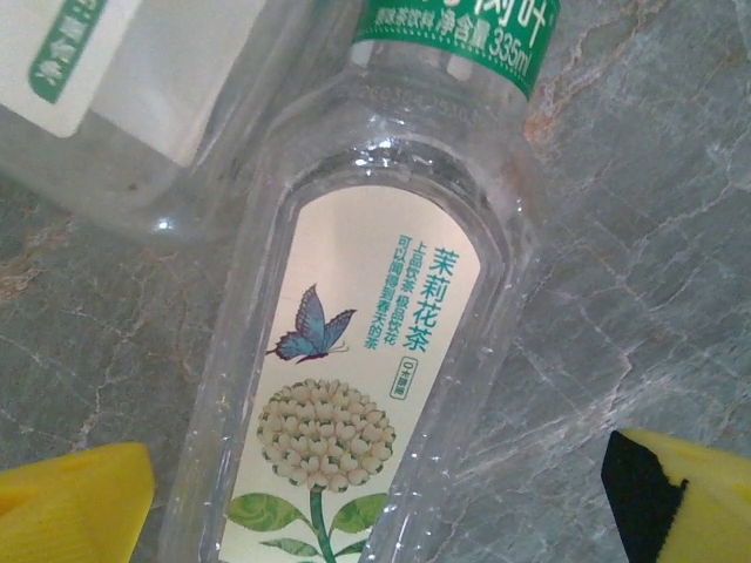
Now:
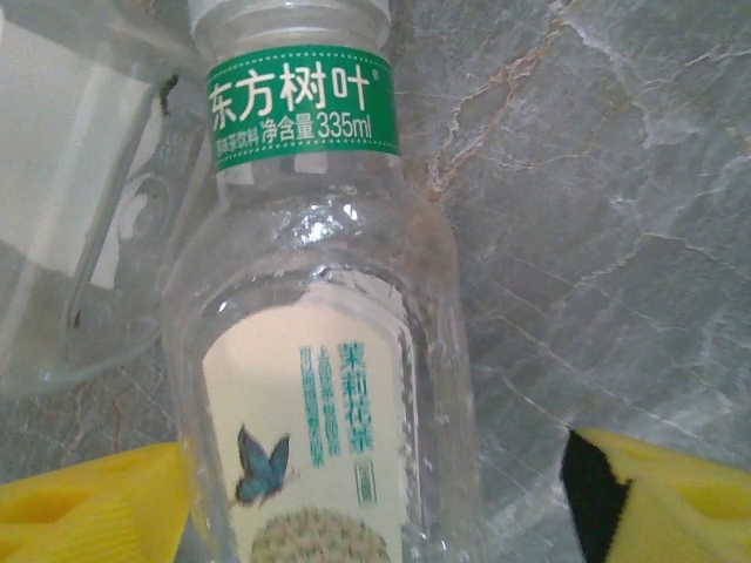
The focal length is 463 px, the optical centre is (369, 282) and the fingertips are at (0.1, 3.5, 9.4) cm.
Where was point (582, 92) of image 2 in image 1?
[704, 37]
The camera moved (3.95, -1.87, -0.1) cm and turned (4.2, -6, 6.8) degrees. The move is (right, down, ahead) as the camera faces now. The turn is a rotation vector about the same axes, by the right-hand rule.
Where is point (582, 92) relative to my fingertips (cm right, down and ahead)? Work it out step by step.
Same point in image 1: (704, 37)
Lens distortion: small
Without the rotation = (704, 37) rotated by (-4.2, 6, -6.8) degrees = (736, 19)
Disparity in x = 736 - 582 = 154 px
Pixels from centre = 736 - 369 = 367 px
Depth = (focal length * move right - pixels from centre * move ahead) / disparity = (463 * 3.95 - 367 * (-0.1)) / 154 = (1828.85 - (-36.7)) / 154 = 1865.55 / 154 = 12.1 cm
Right of the camera = (x - centre x) * depth / focal length = (582 - 369) * 12.1 / 463 = 5.6 cm
Down from the camera = (y - centre y) * depth / focal length = (92 - 282) * 12.1 / 463 = -5.0 cm
Offset = (right, down, depth) - fingertips = (5.6, -5.0, 12.1) - (0.1, 3.5, 9.4) = (5.5, -8.5, 2.7) cm
Between the fingers? no
